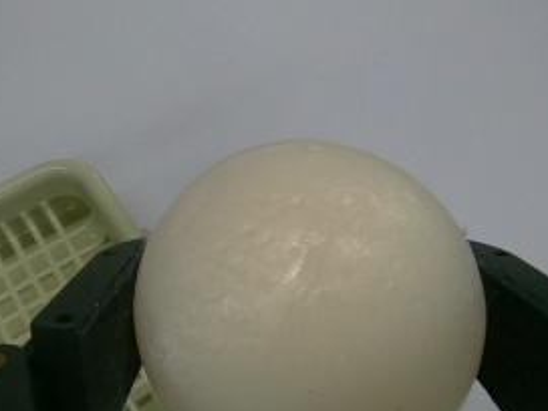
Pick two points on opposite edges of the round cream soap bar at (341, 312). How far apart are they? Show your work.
Real span ≈ 6.0 cm
Edges: (135, 312), (484, 312)
Span in the image = 484 − 135 = 349 px
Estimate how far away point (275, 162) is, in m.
0.080
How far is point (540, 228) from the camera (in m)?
0.206
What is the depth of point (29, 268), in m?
0.171
